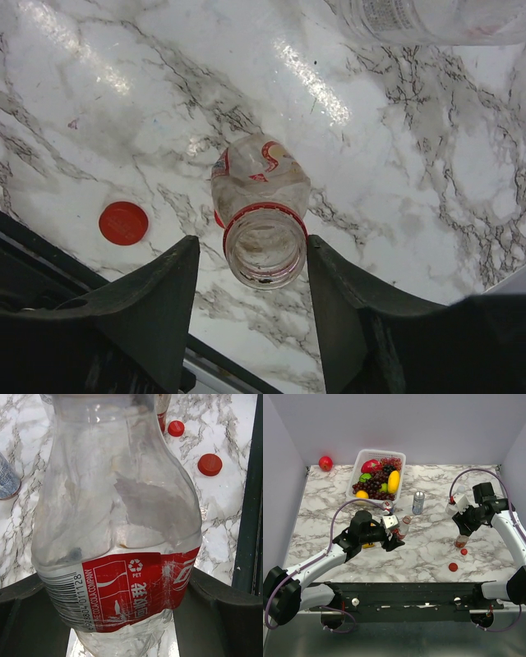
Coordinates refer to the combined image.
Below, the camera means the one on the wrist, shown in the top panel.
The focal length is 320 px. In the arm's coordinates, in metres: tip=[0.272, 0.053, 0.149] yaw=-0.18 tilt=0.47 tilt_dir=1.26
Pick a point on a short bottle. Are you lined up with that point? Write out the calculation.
Short bottle: at (261, 193)
Where the gripper would land: (252, 241)
Error right in the image ≈ 0.005 m
Error up in the image ≈ 0.015 m
Image right, in the arm's axes = (cos(yaw), sin(yaw)) = (cos(-0.18), sin(-0.18)) = (0.984, -0.179)
Image up, in the arm's axes = (-sin(yaw), cos(yaw)) = (0.179, 0.984)
Move = error right * image right + error up * image up = 0.005 * (0.984, -0.179) + 0.015 * (0.179, 0.984) = (0.008, 0.014) m
Goal = tip + move = (0.272, 0.053) + (0.008, 0.014) = (0.280, 0.067) m
Distance to move = sqrt(0.008^2 + 0.014^2) = 0.016 m
Lined up (within 0.02 m)? 0.016 < 0.02, so yes
